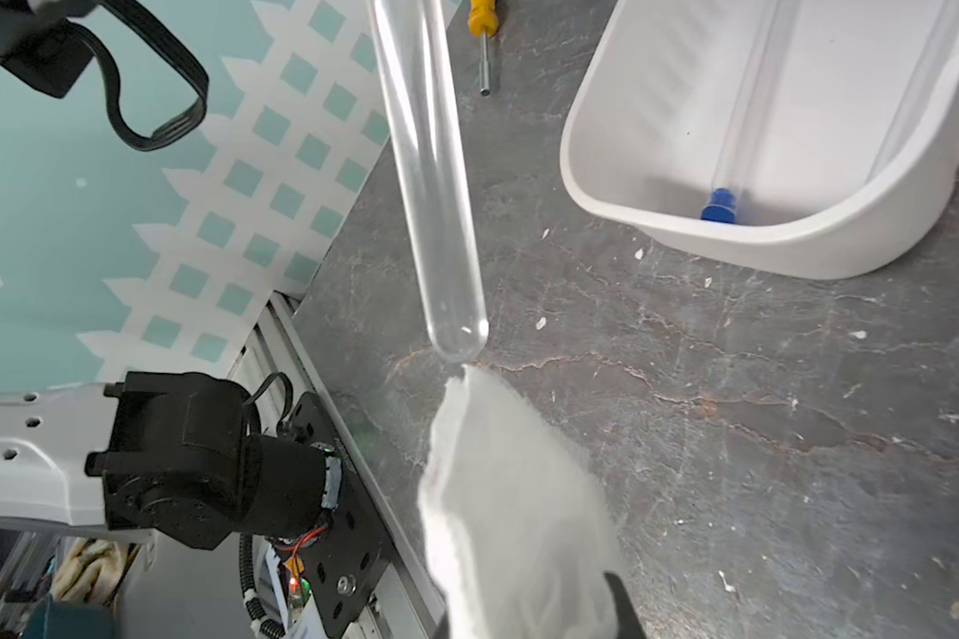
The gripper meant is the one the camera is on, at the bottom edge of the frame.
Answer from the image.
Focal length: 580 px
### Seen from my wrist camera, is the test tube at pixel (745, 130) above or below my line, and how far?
Up by 0.029 m.

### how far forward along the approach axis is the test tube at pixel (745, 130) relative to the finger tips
0.234 m.

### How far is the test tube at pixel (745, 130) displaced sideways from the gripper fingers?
Right by 0.107 m.

